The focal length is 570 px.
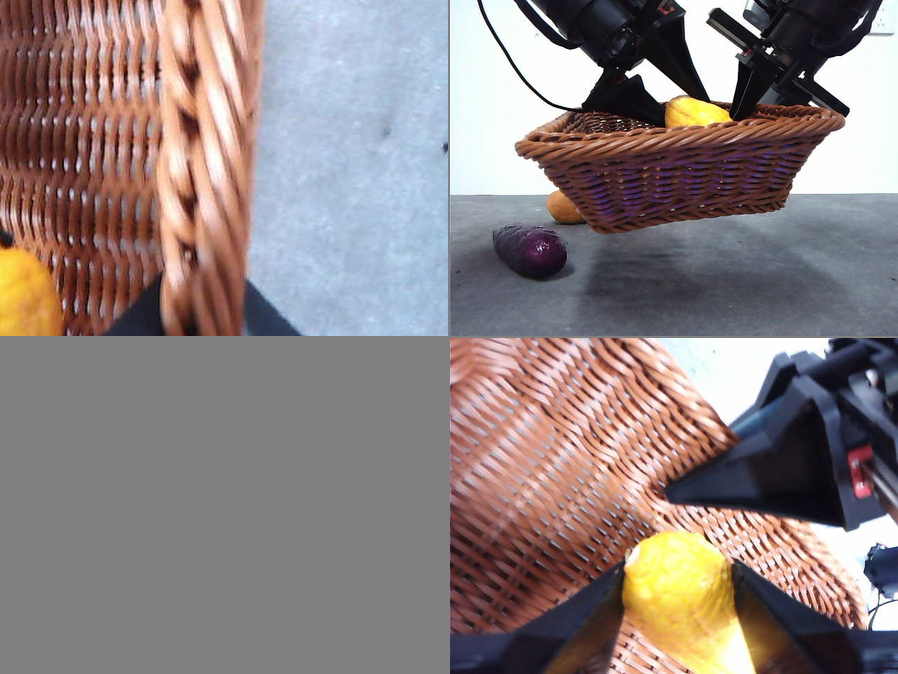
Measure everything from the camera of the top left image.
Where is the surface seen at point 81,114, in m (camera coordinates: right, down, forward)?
(-0.049, -0.018, 0.194)

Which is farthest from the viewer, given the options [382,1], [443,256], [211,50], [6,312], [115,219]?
[382,1]

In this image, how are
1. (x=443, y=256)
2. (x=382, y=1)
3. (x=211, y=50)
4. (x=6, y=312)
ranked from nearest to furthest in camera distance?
1. (x=211, y=50)
2. (x=6, y=312)
3. (x=443, y=256)
4. (x=382, y=1)

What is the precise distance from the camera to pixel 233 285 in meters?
0.094

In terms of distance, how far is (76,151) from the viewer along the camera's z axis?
194mm

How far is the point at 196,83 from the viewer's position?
94 mm

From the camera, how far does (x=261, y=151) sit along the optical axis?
0.267 metres

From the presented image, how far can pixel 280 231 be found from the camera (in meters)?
0.258

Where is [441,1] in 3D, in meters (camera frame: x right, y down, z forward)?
(0.090, -0.069, 0.244)

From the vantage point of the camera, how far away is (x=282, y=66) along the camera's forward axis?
26.9cm

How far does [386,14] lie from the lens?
25.2 centimetres

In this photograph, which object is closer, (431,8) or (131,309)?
(131,309)

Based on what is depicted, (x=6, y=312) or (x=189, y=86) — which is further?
(x=6, y=312)

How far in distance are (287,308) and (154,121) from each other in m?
0.117

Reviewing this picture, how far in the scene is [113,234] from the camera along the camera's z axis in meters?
0.184

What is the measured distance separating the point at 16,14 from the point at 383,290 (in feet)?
0.590

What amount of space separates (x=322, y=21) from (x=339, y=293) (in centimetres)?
12.1

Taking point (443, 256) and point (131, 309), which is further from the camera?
point (443, 256)

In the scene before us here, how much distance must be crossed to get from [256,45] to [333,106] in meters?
0.168

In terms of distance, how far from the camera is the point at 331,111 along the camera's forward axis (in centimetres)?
25.6

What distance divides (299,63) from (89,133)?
11.5 centimetres

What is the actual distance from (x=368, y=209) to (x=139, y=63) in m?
0.118

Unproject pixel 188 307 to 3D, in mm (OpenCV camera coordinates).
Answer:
(-6, 23, 94)
